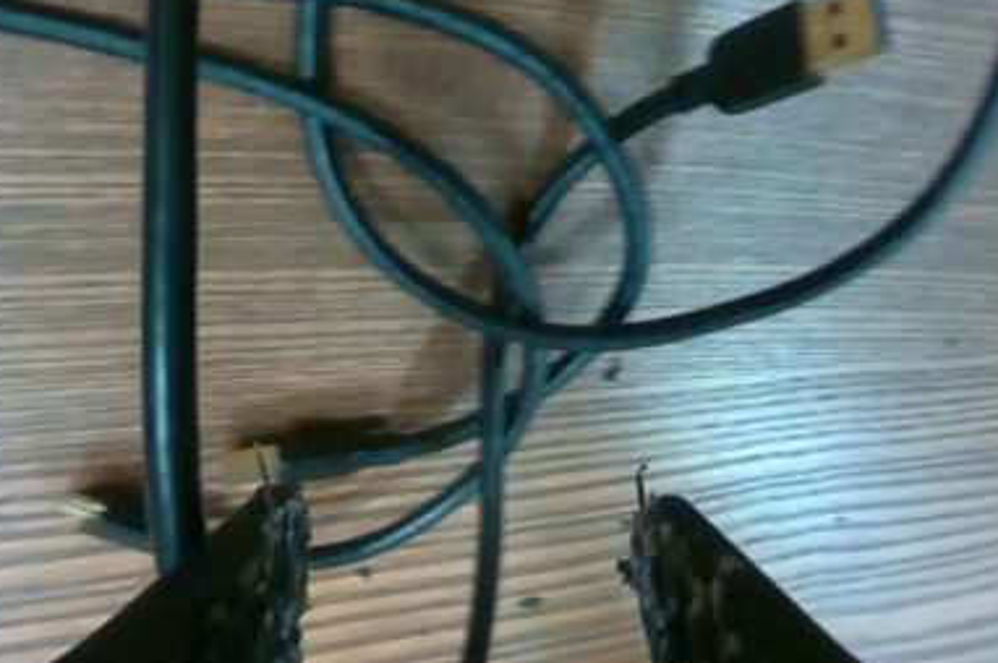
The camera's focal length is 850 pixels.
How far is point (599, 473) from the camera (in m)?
0.23
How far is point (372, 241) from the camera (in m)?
0.17
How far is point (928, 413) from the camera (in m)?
0.26
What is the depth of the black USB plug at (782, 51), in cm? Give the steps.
Physical size: about 3.9 cm
Edges: (680, 89), (881, 16)
Apparent size = sqrt((881 - 680)^2 + (89 - 16)^2) = 214 px
Distance from the camera = focal length * physical size / apparent size = 850 * 3.9 / 214 = 15.5 cm
